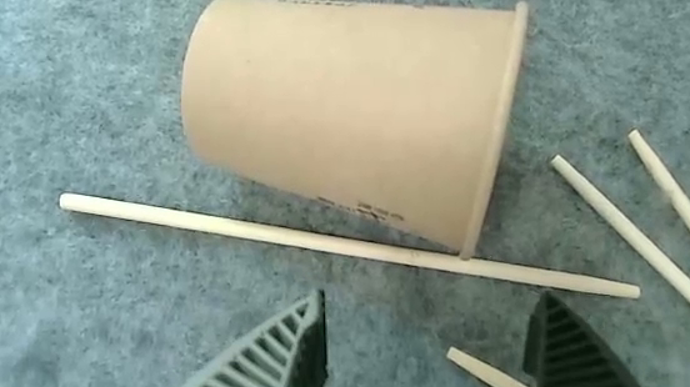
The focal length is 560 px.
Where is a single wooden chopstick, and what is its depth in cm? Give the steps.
Pixel: (341, 242)
Edges: (59, 200), (639, 293)
Size in the image = √((639 - 59)² + (293 - 200)²) = 587 px
Physical size ≈ 18.5 cm
Depth = focal length · physical size / size in the image = 560 · 18.5 / 587 = 17.6 cm
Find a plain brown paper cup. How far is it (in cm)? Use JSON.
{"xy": [354, 121], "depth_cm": 13.1}
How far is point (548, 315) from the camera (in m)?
0.117
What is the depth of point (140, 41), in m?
0.196
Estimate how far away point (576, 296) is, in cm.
17.9
